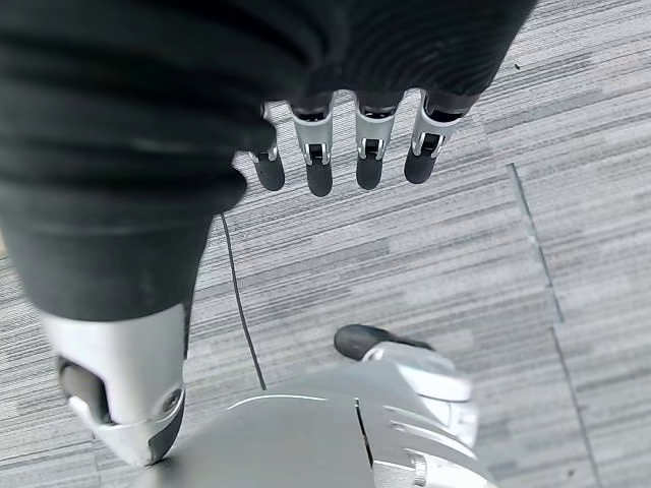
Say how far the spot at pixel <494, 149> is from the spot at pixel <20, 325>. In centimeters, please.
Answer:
105.2 cm
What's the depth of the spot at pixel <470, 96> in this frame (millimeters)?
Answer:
91 mm
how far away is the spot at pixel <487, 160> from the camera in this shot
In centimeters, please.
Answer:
58.8 cm
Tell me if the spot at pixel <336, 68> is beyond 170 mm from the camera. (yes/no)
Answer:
no
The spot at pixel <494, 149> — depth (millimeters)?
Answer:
588 mm
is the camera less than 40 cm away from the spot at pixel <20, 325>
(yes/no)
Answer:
no
